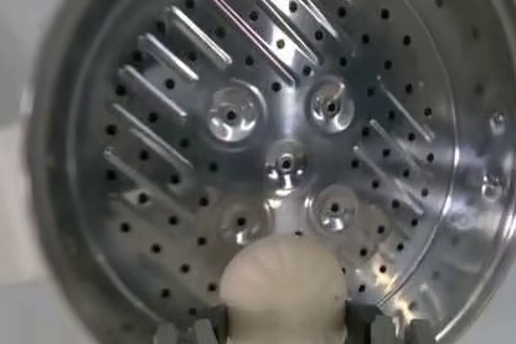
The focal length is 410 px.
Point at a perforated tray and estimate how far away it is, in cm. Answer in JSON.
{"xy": [288, 152], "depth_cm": 29.0}
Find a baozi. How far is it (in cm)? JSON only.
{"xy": [282, 292], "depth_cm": 22.6}
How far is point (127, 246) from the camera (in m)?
0.27
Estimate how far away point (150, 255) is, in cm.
27.6
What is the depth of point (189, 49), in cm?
25.6
